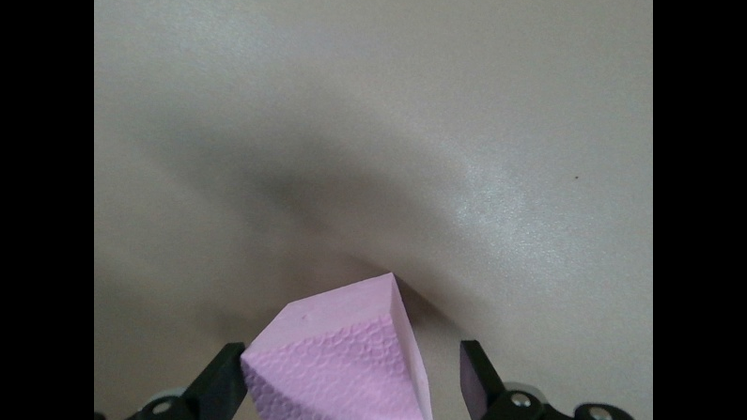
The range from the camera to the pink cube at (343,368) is 125 millimeters.
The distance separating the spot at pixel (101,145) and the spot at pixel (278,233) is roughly 109 millimeters.
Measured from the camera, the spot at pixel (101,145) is 197 millimeters away.
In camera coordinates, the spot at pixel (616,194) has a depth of 172 millimeters.
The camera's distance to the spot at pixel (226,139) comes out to 190 millimeters.
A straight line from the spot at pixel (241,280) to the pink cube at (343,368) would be 92 millimeters long.
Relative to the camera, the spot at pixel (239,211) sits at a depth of 191 millimeters.
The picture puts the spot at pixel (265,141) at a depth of 188 millimeters.
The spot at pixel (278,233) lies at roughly 190 millimeters from the camera.
